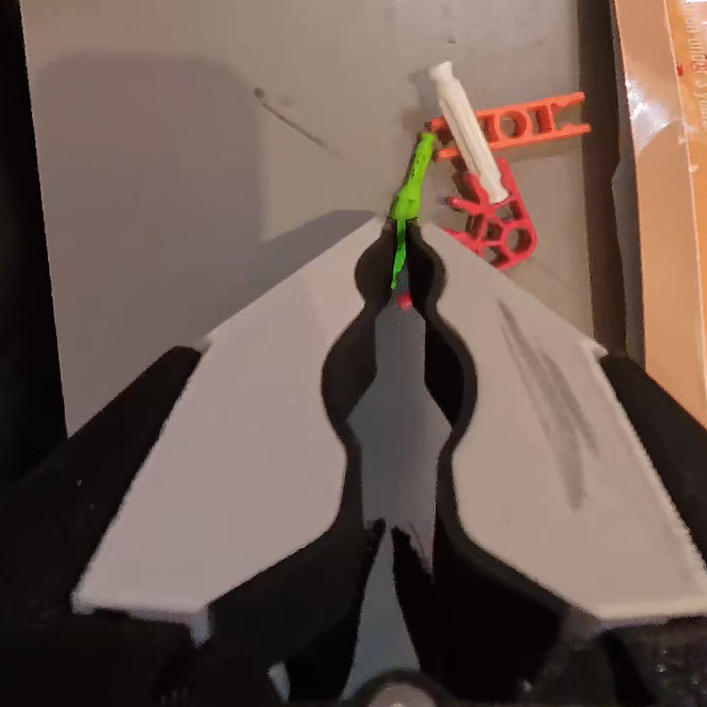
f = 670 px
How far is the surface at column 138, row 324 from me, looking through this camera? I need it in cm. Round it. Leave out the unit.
15
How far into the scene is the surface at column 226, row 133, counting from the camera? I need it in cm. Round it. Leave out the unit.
15
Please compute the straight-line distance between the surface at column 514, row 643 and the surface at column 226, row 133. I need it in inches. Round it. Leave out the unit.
5
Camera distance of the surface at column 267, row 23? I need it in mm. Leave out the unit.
149
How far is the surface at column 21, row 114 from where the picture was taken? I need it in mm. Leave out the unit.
157
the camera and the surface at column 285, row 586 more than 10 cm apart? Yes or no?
No
